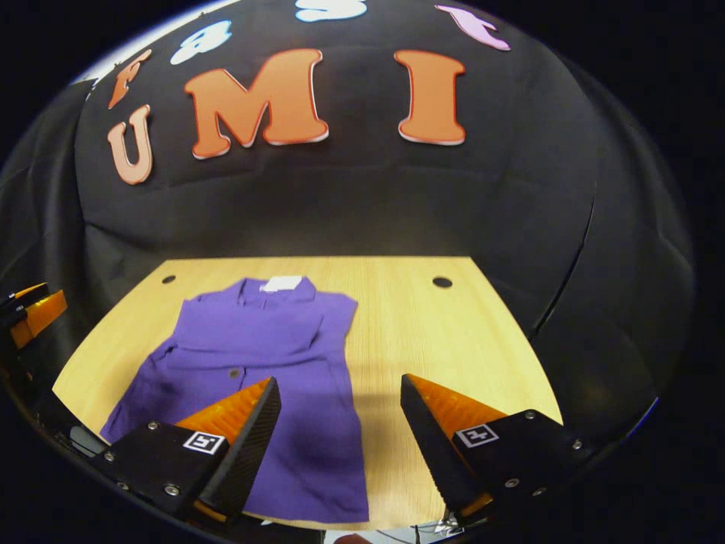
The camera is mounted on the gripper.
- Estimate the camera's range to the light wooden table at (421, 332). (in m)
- Roughly 0.448 metres from the viewpoint.
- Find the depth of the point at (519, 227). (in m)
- Looks like 0.622 metres.
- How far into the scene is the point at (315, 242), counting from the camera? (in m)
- 0.688 metres from the camera.
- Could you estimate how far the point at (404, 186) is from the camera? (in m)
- 0.566 metres or so.
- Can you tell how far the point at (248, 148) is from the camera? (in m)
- Somewhere near 0.471 metres.
